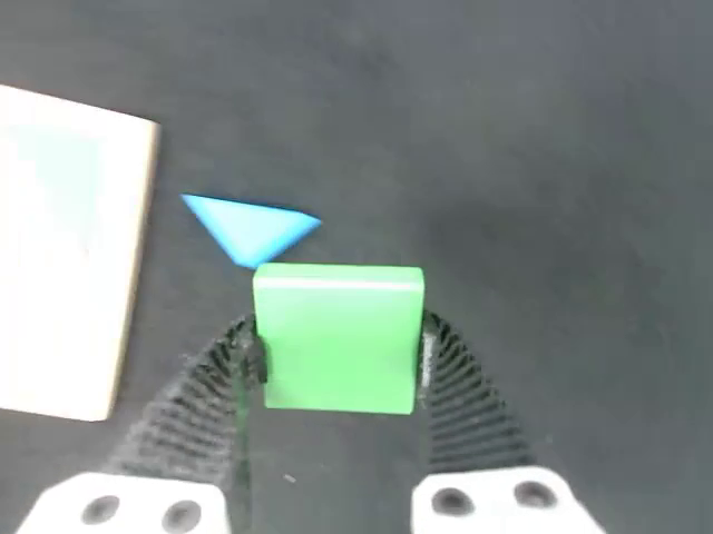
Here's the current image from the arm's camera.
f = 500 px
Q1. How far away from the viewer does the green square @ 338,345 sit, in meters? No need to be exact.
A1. 0.12 meters.

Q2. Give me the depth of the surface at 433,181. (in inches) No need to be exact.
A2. Looks like 9 inches.

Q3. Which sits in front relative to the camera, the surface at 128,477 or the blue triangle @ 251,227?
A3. Going with the surface at 128,477.

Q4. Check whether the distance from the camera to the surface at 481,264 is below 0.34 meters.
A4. Yes

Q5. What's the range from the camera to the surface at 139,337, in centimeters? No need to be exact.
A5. It's roughly 21 centimeters from the lens.

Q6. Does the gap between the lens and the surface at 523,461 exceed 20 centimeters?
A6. No

